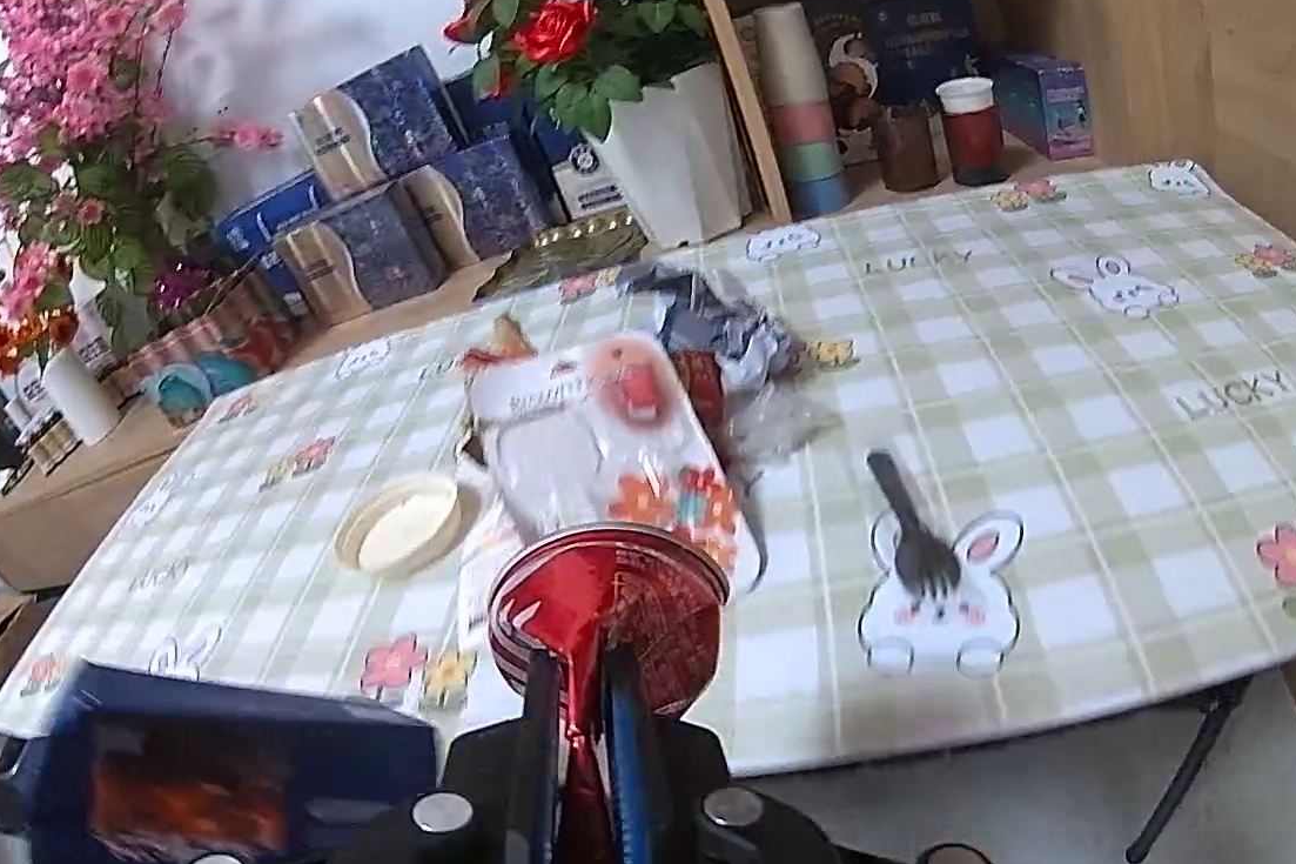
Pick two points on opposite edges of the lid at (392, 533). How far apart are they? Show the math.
Physical size ≈ 9.3 cm
Edges: (341, 562), (460, 496)
Size in the image = sqrt((460 - 341)^2 + (562 - 496)^2) = 136 px
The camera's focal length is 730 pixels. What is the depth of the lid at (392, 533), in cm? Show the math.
Distance from the camera = focal length * physical size / size in the image = 730 * 9.3 / 136 = 49.9 cm
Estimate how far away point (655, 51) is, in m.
0.610
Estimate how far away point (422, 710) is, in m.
0.346
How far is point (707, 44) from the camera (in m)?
0.624
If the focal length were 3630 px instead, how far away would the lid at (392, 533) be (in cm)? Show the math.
Distance from the camera = focal length * physical size / size in the image = 3630 * 9.3 / 136 = 248.2 cm
